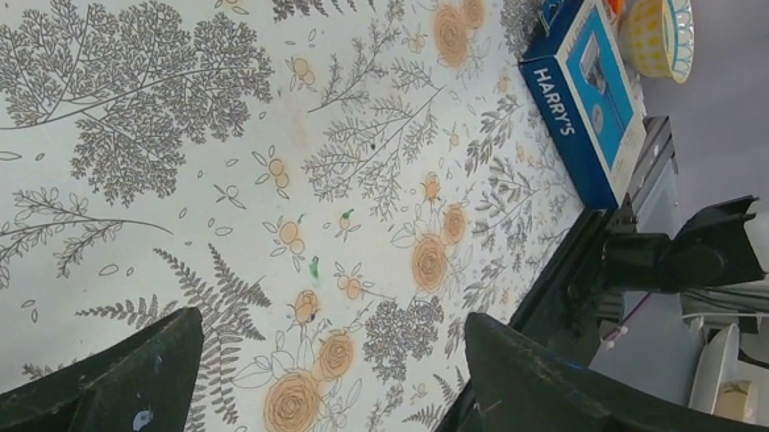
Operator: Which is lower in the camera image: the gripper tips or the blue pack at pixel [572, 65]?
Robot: The gripper tips.
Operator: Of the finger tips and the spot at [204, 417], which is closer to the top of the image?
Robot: The finger tips.
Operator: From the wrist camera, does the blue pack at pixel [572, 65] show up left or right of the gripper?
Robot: Right.
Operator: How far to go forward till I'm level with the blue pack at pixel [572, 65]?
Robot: ~33.8 centimeters.
